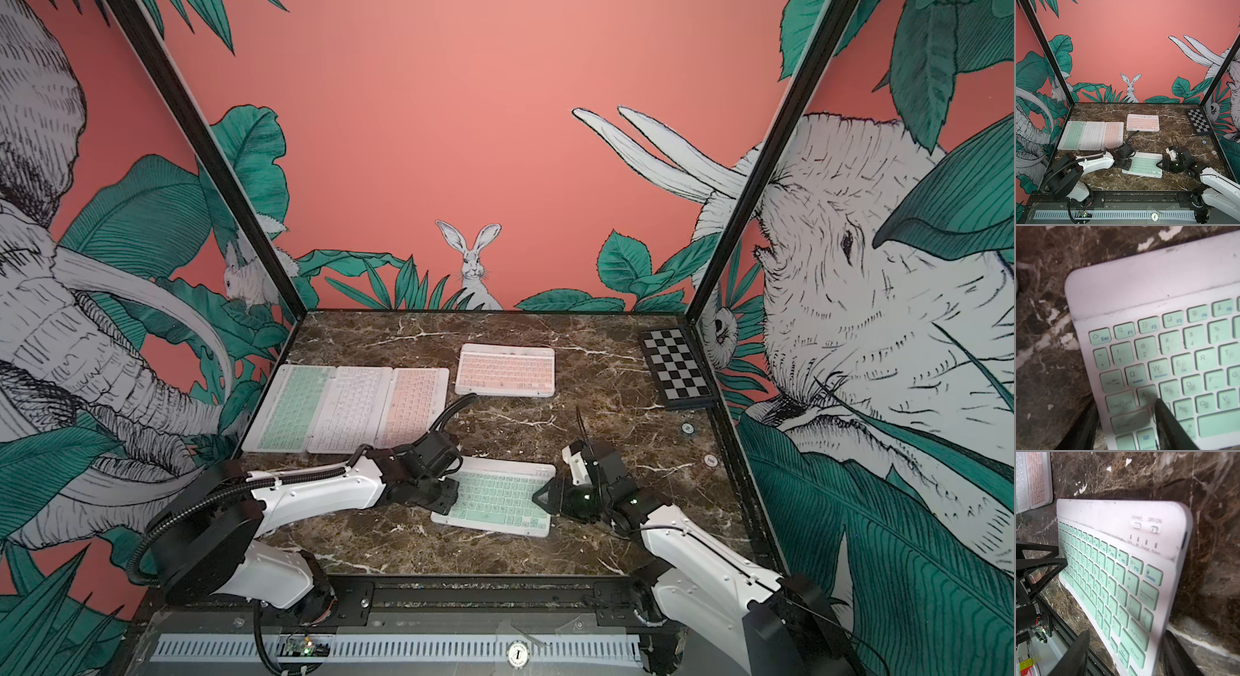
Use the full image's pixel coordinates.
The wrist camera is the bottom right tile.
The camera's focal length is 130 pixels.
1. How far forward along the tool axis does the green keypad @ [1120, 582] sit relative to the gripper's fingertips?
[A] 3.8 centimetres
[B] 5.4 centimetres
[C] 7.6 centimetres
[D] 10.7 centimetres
[A]
